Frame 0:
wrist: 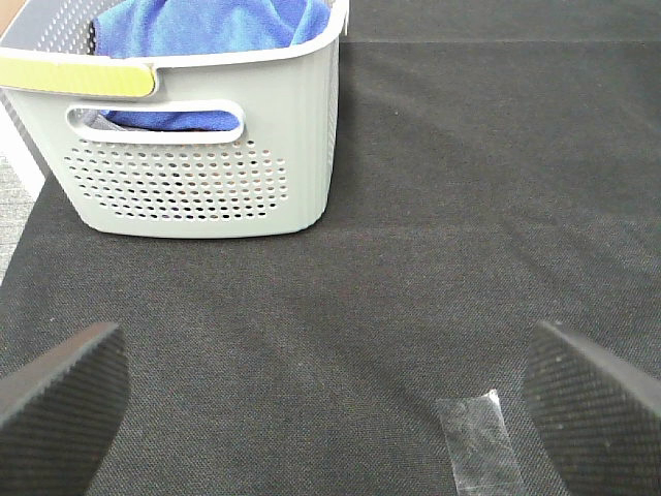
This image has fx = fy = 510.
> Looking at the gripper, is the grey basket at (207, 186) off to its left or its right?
Left.
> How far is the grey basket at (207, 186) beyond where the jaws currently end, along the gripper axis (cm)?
Approx. 30.6 cm.
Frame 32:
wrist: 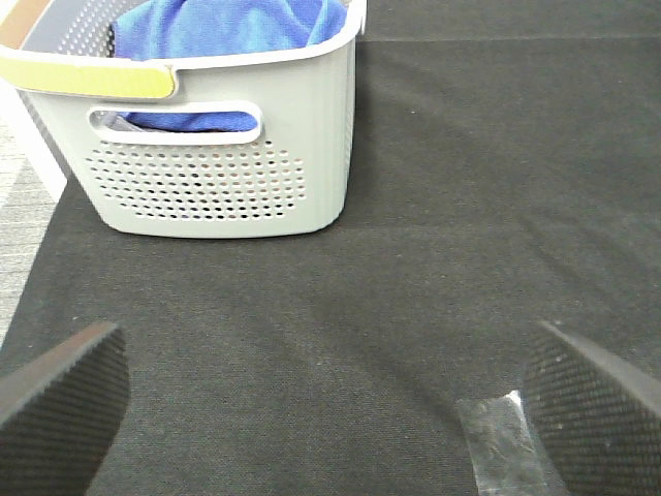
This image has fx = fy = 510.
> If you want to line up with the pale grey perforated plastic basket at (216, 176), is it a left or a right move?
Left.
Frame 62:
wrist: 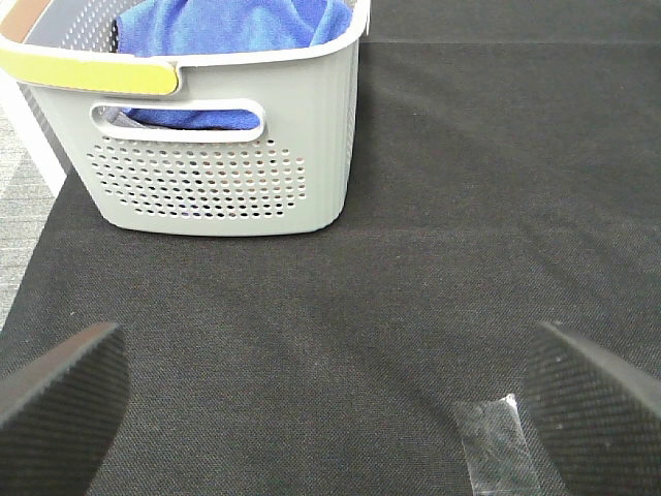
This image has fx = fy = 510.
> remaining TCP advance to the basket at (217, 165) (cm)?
Approx. 29.9 cm.
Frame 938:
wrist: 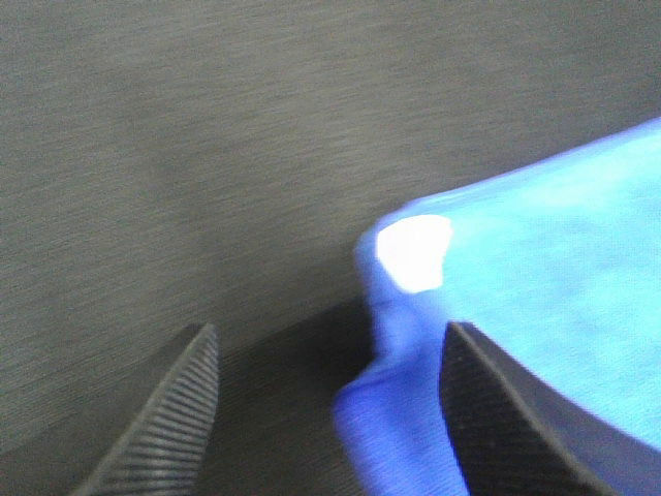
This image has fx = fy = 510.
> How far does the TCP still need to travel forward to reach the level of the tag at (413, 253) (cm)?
Approx. 9.4 cm.
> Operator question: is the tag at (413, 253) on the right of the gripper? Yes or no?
Yes.
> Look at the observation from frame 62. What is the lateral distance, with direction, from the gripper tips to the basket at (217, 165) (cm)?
8.5 cm to the left.
